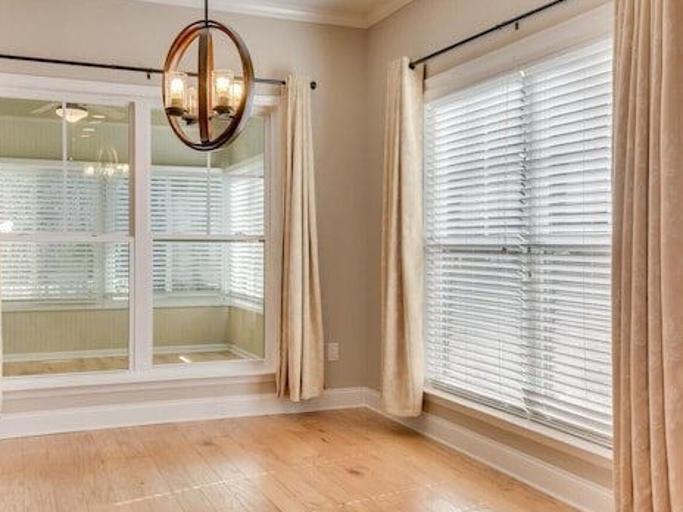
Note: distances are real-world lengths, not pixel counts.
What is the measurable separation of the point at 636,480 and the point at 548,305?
2.91 feet

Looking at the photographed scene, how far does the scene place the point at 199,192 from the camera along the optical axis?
458 centimetres

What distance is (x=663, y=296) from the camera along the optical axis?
2450mm

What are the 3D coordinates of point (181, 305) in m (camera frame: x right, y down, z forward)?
(-1.03, 0.32, 4.55)

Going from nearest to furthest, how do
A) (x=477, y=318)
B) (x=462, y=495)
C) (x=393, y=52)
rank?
1. (x=462, y=495)
2. (x=477, y=318)
3. (x=393, y=52)

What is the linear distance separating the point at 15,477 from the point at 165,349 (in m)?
1.33

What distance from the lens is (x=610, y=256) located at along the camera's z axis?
2.88 m

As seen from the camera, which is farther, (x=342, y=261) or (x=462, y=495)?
(x=342, y=261)

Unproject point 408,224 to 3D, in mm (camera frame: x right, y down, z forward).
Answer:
(378, -180, 4061)

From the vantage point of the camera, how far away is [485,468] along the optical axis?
3549 millimetres

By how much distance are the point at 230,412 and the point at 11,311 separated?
1470mm

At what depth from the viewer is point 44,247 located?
13.8 ft

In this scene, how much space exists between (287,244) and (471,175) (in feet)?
4.36

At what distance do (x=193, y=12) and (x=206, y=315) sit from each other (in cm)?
193

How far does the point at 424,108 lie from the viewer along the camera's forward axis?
414cm

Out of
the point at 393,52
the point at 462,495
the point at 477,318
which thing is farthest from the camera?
the point at 393,52

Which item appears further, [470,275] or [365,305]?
[365,305]

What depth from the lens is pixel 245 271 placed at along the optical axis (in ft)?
15.5

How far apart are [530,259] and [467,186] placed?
2.10 feet

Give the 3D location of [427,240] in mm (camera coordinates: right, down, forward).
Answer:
(495, -90, 4143)

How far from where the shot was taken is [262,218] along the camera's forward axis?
186 inches

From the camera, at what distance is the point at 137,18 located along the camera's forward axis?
169 inches

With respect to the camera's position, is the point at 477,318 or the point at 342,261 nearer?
the point at 477,318
